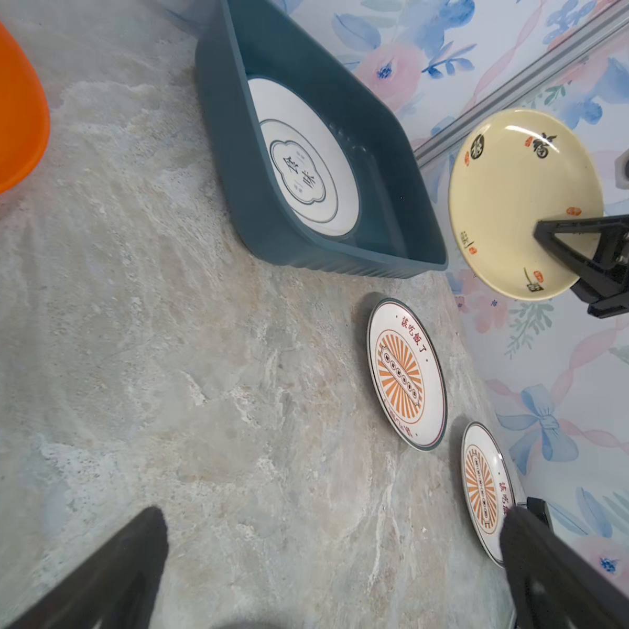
left or right: which way does the patterned plate at pixel x=407, y=376 go to reach the yellow plate at pixel x=526, y=175? Right.
Picture-wise, does getting the yellow plate at pixel x=526, y=175 to the patterned plate at pixel x=407, y=376 require moving it down or up? Down.
